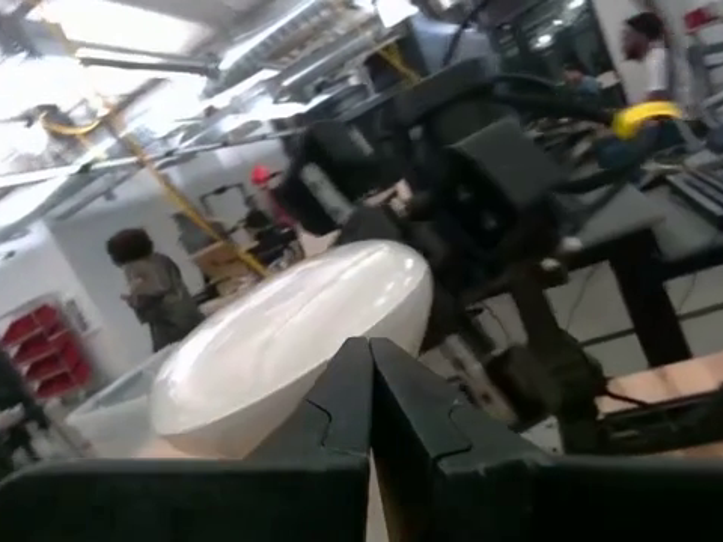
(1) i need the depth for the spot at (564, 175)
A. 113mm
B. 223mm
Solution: B. 223mm
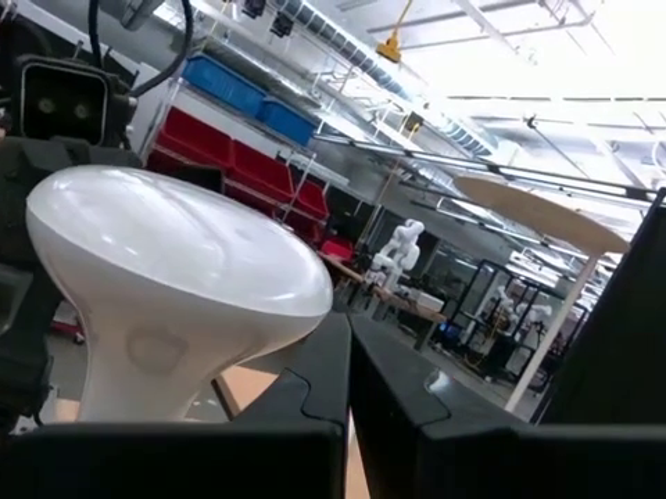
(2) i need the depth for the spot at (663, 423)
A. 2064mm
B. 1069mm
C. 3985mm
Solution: B. 1069mm
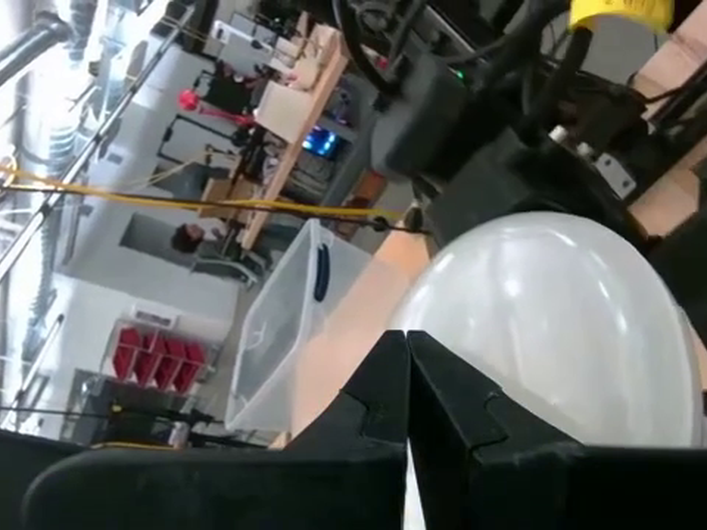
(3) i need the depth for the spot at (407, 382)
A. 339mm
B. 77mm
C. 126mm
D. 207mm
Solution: B. 77mm
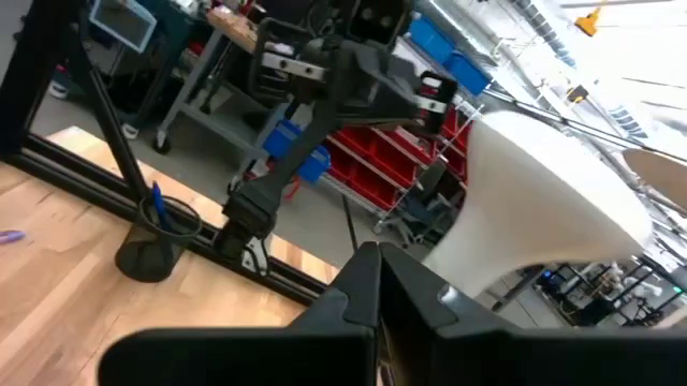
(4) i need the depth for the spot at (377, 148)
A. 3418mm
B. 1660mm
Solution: A. 3418mm
